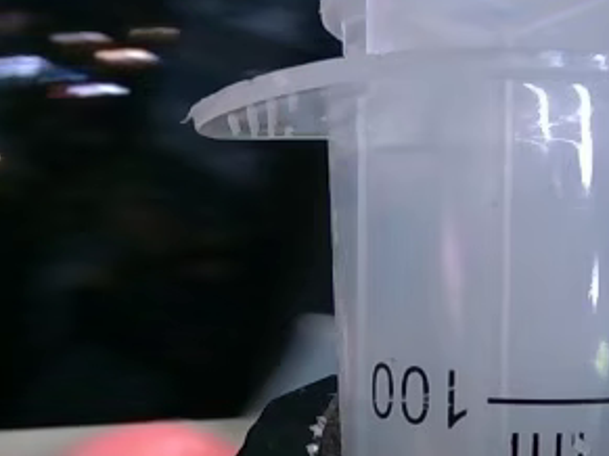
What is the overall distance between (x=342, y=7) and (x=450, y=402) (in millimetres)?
38

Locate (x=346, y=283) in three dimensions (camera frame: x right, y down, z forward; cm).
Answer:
(0.4, 0.5, 7.8)

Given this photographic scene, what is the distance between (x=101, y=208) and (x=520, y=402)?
987 millimetres

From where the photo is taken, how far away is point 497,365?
6.7 centimetres

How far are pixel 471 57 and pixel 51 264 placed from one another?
3.255ft

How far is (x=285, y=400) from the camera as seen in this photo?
3.33 inches

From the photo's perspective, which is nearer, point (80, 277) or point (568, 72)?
point (568, 72)

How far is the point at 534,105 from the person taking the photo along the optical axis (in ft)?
0.224

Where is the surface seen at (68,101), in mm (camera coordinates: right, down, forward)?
(-258, -137, 984)

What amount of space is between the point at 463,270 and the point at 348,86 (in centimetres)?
2.0

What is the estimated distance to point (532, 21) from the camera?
72mm

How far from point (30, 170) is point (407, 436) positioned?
96.7cm

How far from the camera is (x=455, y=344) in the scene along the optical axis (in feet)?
0.225

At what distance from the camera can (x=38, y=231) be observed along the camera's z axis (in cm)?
99.8

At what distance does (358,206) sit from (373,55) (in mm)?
13

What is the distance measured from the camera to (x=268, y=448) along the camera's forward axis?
0.076 m

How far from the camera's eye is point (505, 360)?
67mm

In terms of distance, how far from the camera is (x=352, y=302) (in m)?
0.076

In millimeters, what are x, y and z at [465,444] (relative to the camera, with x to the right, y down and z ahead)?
(14, 18, 68)
